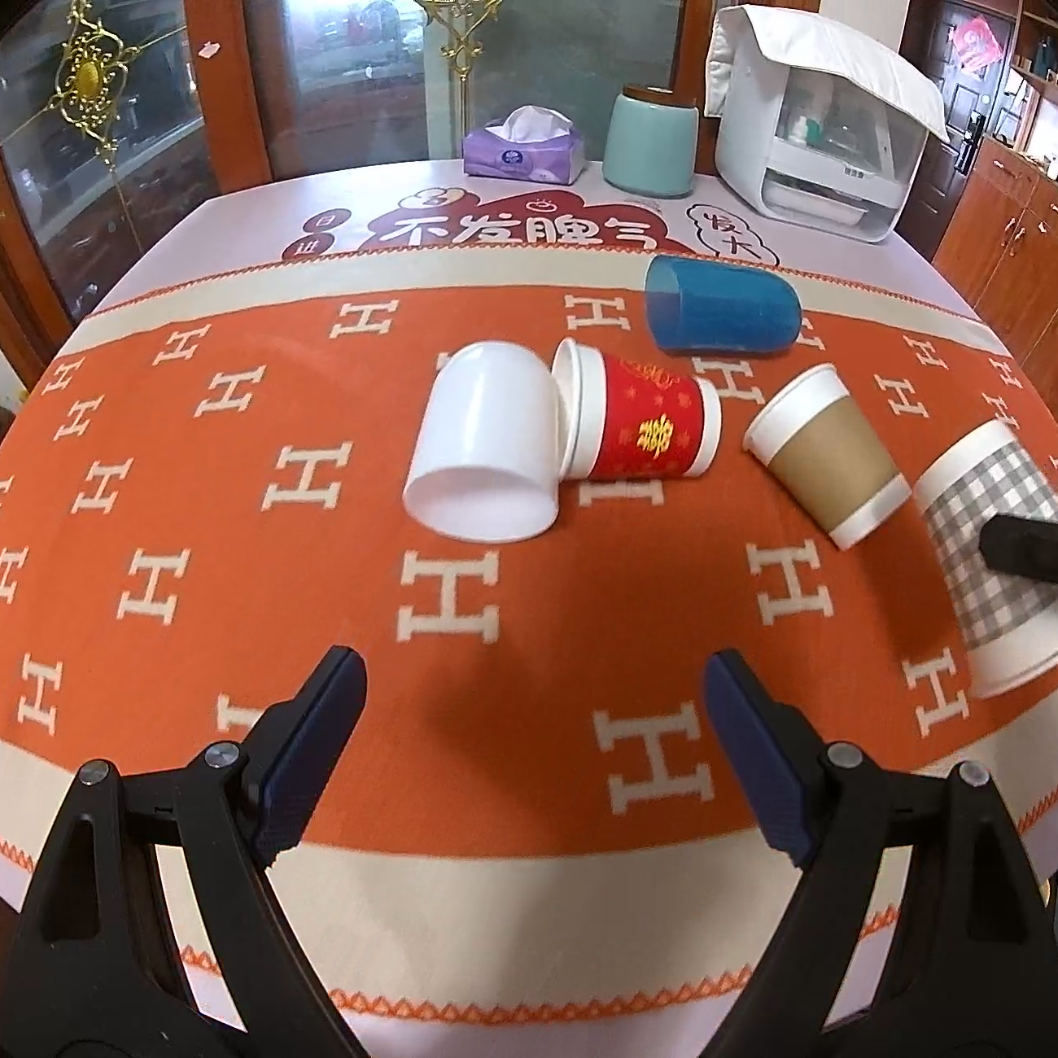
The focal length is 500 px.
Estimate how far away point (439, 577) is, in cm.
23.1
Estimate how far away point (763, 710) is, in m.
0.09
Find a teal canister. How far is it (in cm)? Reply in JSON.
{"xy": [651, 145], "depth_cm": 44.8}
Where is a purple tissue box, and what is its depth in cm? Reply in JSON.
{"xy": [556, 159], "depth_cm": 48.0}
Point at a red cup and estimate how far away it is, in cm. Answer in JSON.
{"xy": [632, 420], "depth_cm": 21.9}
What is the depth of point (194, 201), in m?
1.15
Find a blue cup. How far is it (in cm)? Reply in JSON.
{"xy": [701, 303], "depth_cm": 29.0}
